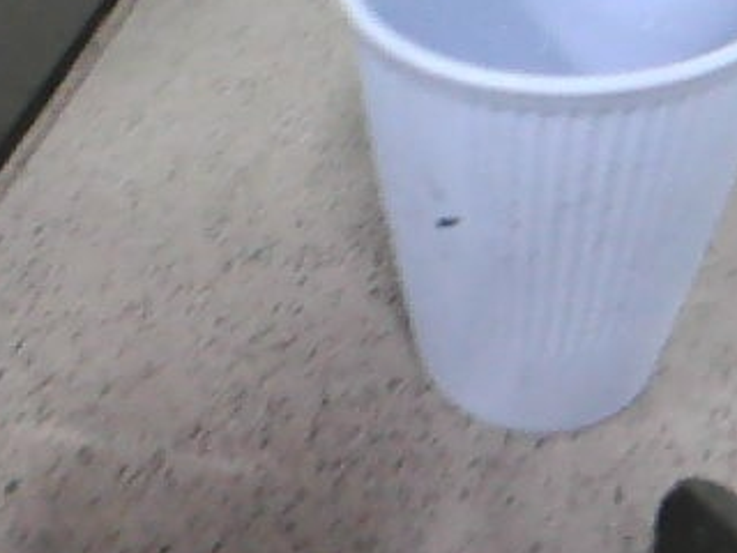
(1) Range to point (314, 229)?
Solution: 31.5 centimetres.
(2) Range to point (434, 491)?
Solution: 25.4 centimetres.
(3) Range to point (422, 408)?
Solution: 27.0 centimetres.
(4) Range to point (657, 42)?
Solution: 24.5 centimetres.
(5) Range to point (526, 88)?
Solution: 17.8 centimetres.
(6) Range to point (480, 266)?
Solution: 21.7 centimetres.
